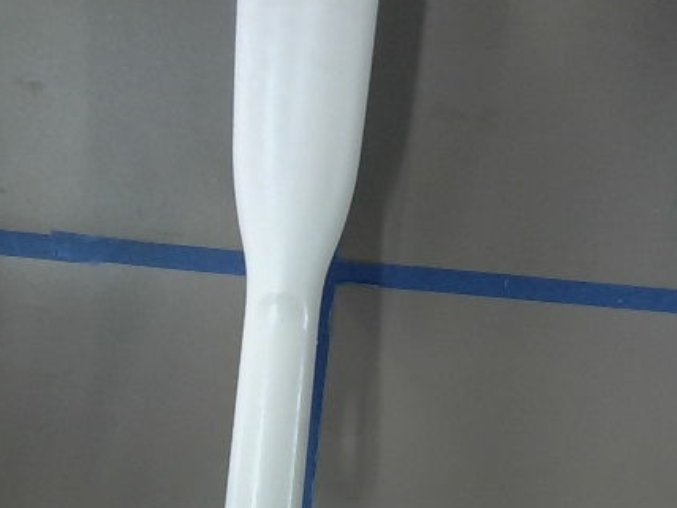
From where this photo was taken, how far away is point x=228, y=405?
(a) 423mm
(b) 295mm
=> b
Along the viewing direction, how far away is the white brush handle @ x=291, y=231?
(a) 220mm
(b) 991mm
(c) 600mm
(d) 364mm
=> a
Next, the distance between point x=299, y=15 and the white brush handle @ x=291, y=231.
(a) 30mm
(b) 124mm
(c) 15mm
(d) 61mm
=> d
Does point x=665, y=181 fall at a range of less than 500mm from the camera?
(a) Yes
(b) No
=> a
